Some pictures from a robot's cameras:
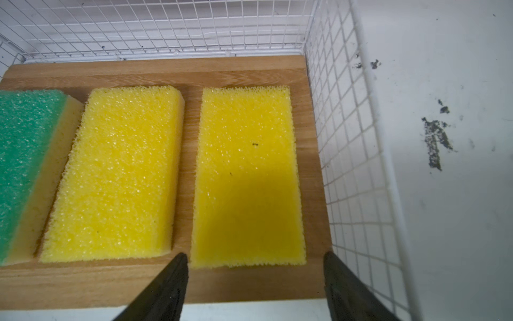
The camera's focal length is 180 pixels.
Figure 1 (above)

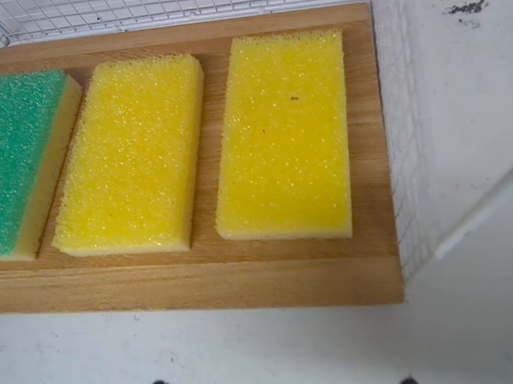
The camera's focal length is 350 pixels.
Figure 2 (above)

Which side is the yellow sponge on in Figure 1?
left
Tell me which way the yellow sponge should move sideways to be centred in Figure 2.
right
